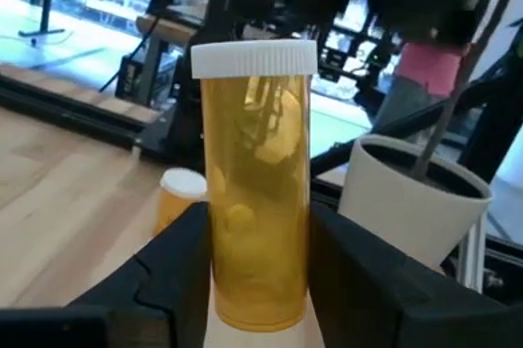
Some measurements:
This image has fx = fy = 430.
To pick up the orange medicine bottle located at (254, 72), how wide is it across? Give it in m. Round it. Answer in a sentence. The real-world width of the orange medicine bottle located at (254, 72) is close to 0.02 meters.
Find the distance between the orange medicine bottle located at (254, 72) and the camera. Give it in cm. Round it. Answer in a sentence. The camera sees the orange medicine bottle located at (254, 72) at a depth of 9 centimeters.
